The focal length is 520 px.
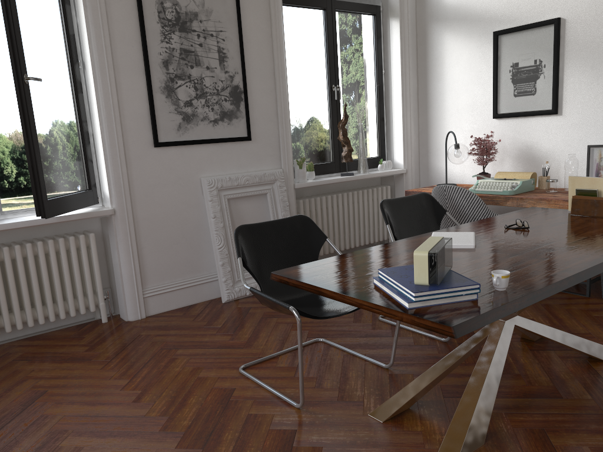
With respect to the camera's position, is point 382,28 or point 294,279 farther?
point 382,28

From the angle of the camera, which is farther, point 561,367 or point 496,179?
point 496,179

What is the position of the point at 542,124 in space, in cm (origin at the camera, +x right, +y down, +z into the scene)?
(221, -103, 478)

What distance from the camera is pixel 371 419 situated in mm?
2503

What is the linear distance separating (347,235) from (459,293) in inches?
150

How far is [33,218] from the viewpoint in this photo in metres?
3.70

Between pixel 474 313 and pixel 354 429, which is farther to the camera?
pixel 354 429

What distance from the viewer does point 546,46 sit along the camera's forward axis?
4.62m

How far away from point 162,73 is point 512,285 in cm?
316

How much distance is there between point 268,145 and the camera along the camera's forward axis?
15.5 feet

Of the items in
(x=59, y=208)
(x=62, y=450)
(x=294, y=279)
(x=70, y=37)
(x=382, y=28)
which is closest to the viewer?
(x=294, y=279)

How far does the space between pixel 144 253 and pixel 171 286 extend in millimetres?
360

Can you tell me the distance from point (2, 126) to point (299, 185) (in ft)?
13.0

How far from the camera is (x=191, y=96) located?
4.22 m

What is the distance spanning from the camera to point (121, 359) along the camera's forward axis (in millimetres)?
3399

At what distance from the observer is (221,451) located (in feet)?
7.62

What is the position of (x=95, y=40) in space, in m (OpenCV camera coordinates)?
(-1.47, -1.40, 3.73)

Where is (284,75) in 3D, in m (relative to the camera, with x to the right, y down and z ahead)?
(-0.16, -1.47, 4.72)

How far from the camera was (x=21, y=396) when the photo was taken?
9.75 ft

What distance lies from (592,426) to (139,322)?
3.10 meters

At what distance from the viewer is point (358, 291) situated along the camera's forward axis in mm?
2022

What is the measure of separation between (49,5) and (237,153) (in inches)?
68.6

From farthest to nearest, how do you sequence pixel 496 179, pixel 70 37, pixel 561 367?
pixel 496 179 → pixel 70 37 → pixel 561 367
